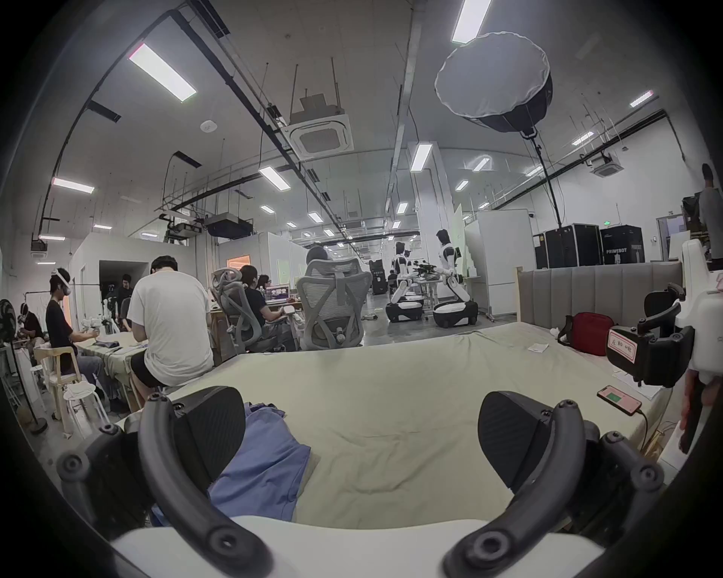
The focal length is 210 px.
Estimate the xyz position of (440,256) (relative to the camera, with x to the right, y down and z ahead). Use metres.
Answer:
(1.234, -0.529, 3.201)

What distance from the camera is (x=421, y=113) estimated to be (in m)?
4.153

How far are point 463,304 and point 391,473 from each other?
312.8cm

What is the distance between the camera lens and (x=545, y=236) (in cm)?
336.8

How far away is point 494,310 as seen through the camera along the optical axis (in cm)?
303.6

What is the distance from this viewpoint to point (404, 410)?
0.570 metres

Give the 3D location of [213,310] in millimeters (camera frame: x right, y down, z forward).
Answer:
(-1800, 249, 2201)

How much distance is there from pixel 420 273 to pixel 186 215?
23.744 feet

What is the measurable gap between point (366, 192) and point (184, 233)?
6.871 meters

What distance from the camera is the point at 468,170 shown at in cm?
624.8

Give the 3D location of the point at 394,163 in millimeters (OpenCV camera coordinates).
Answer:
(938, -3612, 5437)

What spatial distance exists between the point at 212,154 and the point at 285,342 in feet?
20.480

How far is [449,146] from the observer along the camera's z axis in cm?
565.8

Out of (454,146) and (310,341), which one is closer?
(310,341)

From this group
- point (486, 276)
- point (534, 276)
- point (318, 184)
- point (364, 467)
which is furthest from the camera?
point (318, 184)

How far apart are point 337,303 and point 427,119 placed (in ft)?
19.156

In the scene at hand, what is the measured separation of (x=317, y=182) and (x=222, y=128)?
13.186 ft

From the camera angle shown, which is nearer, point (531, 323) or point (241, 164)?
point (531, 323)

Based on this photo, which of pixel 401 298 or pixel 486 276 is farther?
pixel 401 298

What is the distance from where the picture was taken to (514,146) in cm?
499.2

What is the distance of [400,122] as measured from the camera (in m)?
3.656

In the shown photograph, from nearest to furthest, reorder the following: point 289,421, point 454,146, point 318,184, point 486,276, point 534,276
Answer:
point 289,421 < point 534,276 < point 486,276 < point 454,146 < point 318,184

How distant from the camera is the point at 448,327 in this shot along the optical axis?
3.097 meters
